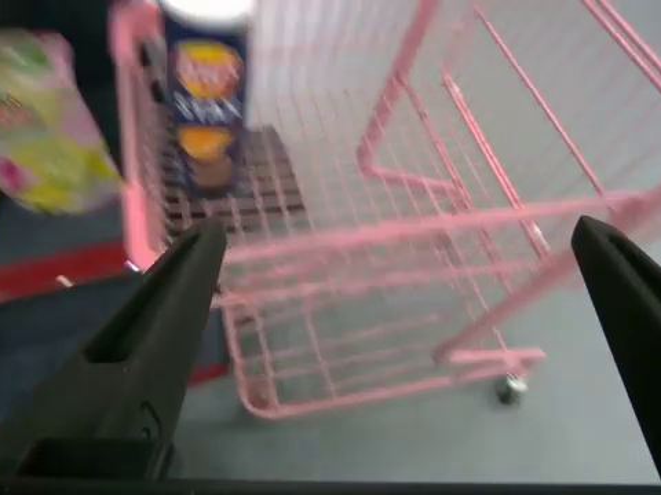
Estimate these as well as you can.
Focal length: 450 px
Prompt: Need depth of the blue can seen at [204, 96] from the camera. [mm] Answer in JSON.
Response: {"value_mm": 367}

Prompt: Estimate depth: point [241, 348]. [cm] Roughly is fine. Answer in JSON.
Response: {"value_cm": 95}

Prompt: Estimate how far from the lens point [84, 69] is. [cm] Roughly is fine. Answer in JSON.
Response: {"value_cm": 68}

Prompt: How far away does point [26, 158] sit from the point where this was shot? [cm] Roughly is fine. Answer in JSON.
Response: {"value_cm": 53}

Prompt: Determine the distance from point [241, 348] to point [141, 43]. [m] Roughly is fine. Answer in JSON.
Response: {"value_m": 0.64}

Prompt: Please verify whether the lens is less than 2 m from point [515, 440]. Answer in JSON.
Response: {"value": true}

